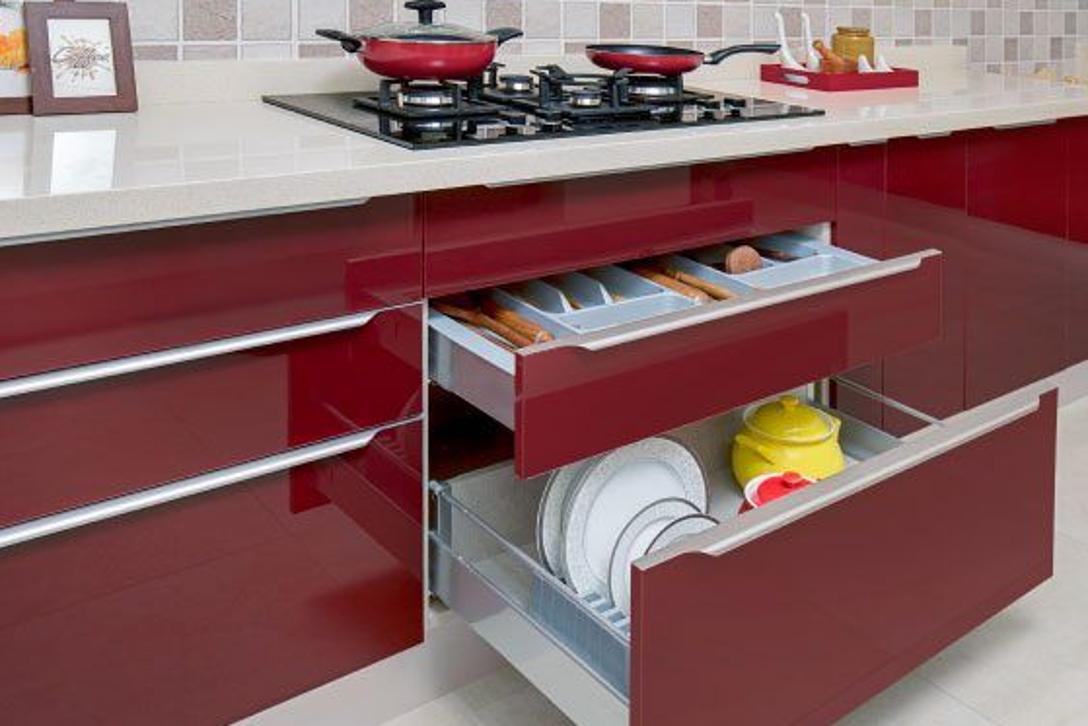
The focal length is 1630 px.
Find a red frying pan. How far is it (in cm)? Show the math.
Location: (666, 57)
Opposite edges: (586, 57), (781, 49)
Span in pixels = √((781 − 586)² + (57 − 49)²) = 195 px
Physical span ≈ 36.6 cm
Depth = focal length × physical span ÷ span in pixels = 1630 × 36.6 ÷ 195 = 305.9 cm
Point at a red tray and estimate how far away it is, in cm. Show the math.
Location: (839, 78)
Opposite edges: (761, 76), (917, 80)
Span in pixels = √((917 − 761)² + (80 − 76)²) = 156 px
Physical span ≈ 35.1 cm
Depth = focal length × physical span ÷ span in pixels = 1630 × 35.1 ÷ 156 = 366.8 cm
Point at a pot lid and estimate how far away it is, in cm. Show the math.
Location: (427, 28)
Opposite edges: (359, 32), (497, 37)
Span in pixels = √((497 − 359)² + (37 − 32)²) = 138 px
Physical span ≈ 23.4 cm
Depth = focal length × physical span ÷ span in pixels = 1630 × 23.4 ÷ 138 = 276.4 cm
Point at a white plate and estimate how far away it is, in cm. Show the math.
Location: (623, 503)
Opposite edges: (565, 571), (680, 444)
Span in pixels = √((680 − 565)² + (571 − 444)²) = 171 px
Physical span ≈ 28.9 cm
Depth = focal length × physical span ÷ span in pixels = 1630 × 28.9 ÷ 171 = 275.5 cm
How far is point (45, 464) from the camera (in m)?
2.240
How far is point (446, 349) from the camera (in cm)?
253.4
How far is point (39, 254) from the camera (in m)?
2.183
